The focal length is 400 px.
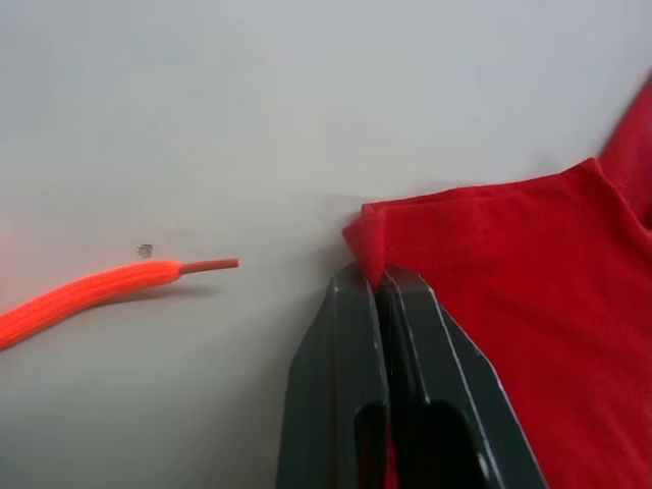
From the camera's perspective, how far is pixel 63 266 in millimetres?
83

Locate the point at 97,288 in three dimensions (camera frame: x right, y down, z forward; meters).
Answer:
(-0.048, 0.009, 0.083)

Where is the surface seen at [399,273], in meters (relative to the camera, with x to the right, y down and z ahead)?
(0.015, 0.006, 0.083)

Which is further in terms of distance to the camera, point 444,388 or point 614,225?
point 614,225

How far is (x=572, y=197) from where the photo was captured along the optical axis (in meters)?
0.116

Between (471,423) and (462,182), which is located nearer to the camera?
(471,423)

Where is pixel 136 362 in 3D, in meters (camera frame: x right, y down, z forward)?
(-0.040, 0.025, 0.085)

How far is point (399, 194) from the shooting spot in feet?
0.371

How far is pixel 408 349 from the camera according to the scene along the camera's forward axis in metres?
0.064

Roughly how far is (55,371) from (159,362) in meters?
0.020

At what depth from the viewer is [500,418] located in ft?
0.187

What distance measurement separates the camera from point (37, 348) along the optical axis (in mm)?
80

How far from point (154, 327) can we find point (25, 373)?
2.5 cm

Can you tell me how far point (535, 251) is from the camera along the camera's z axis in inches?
4.35

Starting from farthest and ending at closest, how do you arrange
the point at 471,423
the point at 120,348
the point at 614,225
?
the point at 614,225
the point at 120,348
the point at 471,423

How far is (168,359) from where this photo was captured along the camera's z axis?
86 mm

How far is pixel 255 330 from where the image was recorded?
93 millimetres

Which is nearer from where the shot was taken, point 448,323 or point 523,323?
point 448,323

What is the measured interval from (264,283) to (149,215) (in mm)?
31

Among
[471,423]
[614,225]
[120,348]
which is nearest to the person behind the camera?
[471,423]

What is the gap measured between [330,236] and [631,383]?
3.32 inches

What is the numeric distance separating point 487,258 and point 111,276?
9.0 centimetres

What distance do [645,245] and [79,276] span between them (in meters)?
0.149
